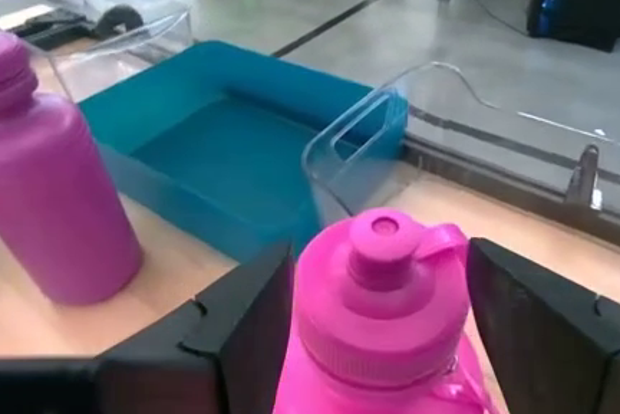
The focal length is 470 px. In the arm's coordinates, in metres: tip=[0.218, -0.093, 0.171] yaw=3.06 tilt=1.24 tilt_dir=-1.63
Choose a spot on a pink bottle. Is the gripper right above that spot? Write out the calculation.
Pink bottle: pixel (379, 318)
Spot straight below the gripper: (387, 256)
Error right in the picture ~ -0.002 m
Error up in the picture ~ -0.007 m
Picture right, in the arm's axes = (cos(yaw), sin(yaw)) = (cos(3.06), sin(3.06)) = (-0.997, 0.082)
Picture up, in the arm's axes = (-sin(yaw), cos(yaw)) = (-0.082, -0.997)
Move = error right * picture right + error up * picture up = -0.002 * (-0.997, 0.082) + (-0.007) * (-0.082, -0.997) = (0.003, 0.007) m
Goal = tip + move = (0.218, -0.093) + (0.003, 0.007) = (0.221, -0.086) m
Length of the move = sqrt(0.003**2 + 0.007**2) = 0.008 m
Lined up (within 0.02 m)? 0.008 < 0.02, so yes
